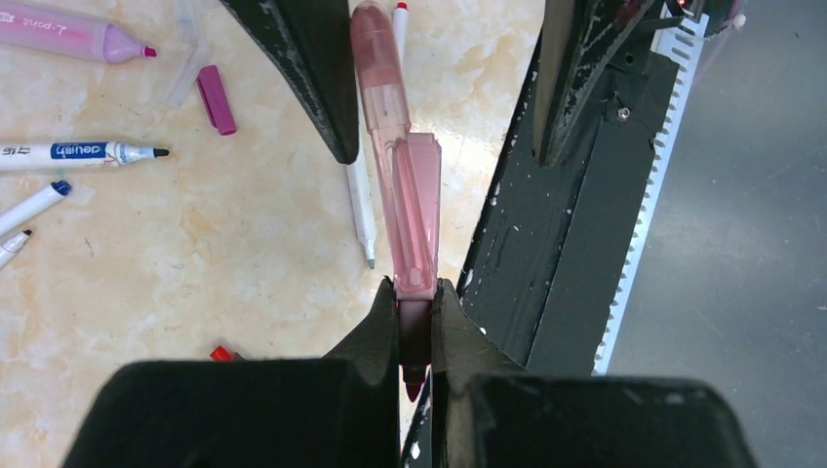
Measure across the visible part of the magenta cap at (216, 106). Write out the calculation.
Actual span ≈ 4.3 cm
Opposite edges: (204, 67), (226, 135)
Span in pixels = √((226 - 204)² + (135 - 67)²) = 71 px
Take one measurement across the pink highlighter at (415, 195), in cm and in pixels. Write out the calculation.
Actual span ≈ 1.6 cm
Opposite edges: (382, 201), (439, 192)
Span in pixels = √((439 - 382)² + (201 - 192)²) = 58 px
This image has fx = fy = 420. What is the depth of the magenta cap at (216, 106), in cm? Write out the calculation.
Depth = focal length · actual span / span in pixels = 420 · 4.3 / 71 = 25.4 cm
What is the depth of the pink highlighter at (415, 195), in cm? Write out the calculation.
Depth = focal length · actual span / span in pixels = 420 · 1.6 / 58 = 11.6 cm
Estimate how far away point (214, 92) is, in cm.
26.0
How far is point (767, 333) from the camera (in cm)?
35.0
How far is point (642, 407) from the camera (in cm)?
3.2
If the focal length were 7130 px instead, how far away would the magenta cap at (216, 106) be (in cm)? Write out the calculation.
Depth = focal length · actual span / span in pixels = 7130 · 4.3 / 71 = 431.8 cm
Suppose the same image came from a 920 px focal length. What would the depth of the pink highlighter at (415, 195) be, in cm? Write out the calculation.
Depth = focal length · actual span / span in pixels = 920 · 1.6 / 58 = 25.4 cm
